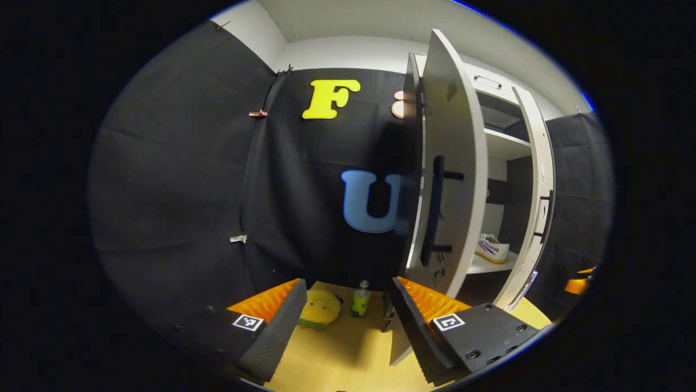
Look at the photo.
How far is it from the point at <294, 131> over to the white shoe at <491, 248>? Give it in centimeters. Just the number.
100.4
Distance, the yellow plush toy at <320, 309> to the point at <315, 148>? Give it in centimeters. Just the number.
74.9
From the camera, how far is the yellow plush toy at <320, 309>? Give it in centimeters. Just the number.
45.0
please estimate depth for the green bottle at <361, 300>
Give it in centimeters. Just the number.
50.3
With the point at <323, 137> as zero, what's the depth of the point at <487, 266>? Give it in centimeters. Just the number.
-42.0
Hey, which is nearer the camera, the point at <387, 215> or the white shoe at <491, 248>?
white shoe at <491, 248>
